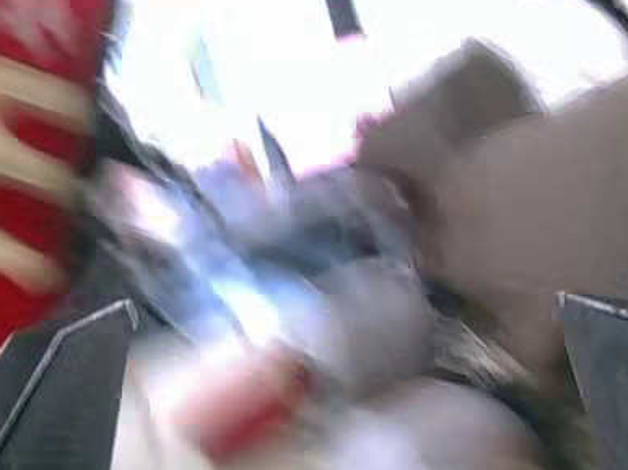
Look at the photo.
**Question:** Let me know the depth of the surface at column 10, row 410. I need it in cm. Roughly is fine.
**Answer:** 6 centimetres

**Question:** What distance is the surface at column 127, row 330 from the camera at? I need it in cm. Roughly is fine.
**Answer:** 10 centimetres

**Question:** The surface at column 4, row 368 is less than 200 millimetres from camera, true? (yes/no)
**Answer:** yes

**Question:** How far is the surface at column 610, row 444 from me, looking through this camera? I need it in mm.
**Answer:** 86 millimetres

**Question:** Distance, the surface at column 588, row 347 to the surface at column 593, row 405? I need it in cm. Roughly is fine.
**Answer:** 1 centimetre

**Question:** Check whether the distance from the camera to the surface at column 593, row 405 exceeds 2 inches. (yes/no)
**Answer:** yes

